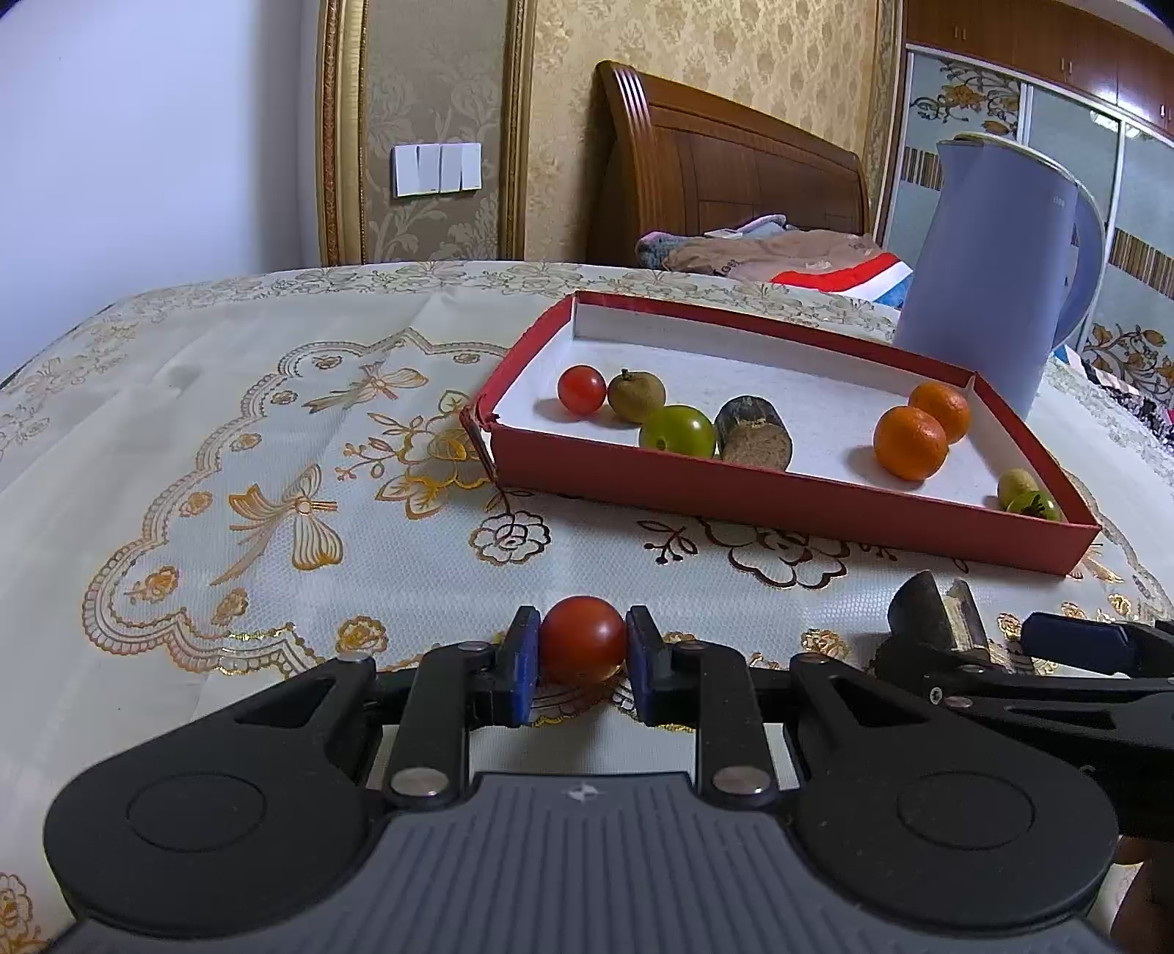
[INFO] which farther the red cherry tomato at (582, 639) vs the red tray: red tray
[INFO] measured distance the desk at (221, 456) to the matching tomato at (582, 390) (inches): 8
